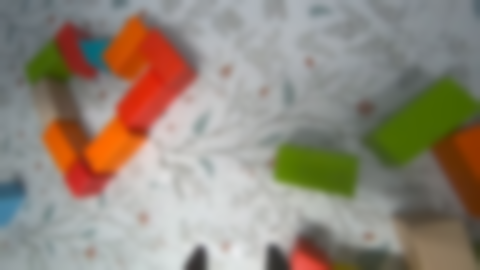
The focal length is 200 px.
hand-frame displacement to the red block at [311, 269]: Right by 2.2 in, down by 2.4 in, forward by 1.4 in.
